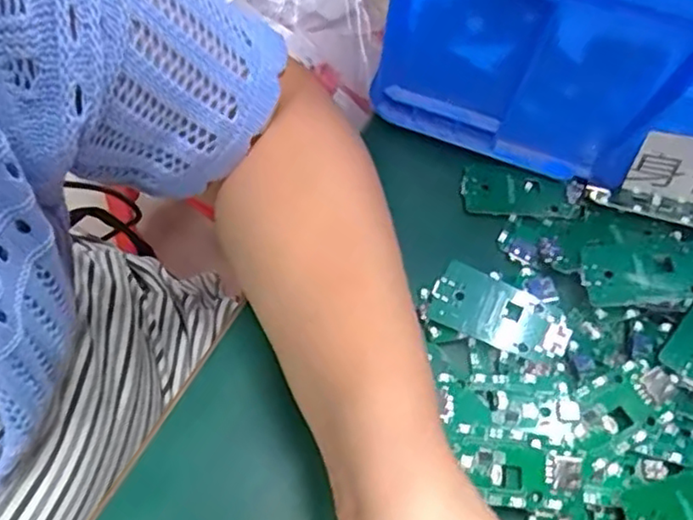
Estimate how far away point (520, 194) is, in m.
0.351
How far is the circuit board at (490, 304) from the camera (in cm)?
31.2
